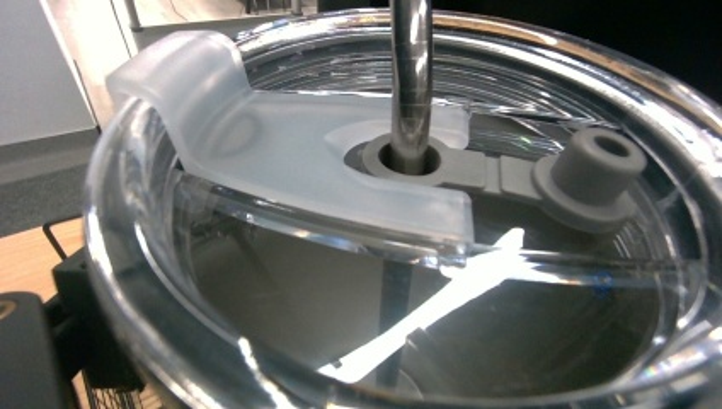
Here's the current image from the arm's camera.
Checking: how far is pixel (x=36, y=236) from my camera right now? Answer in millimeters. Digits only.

408

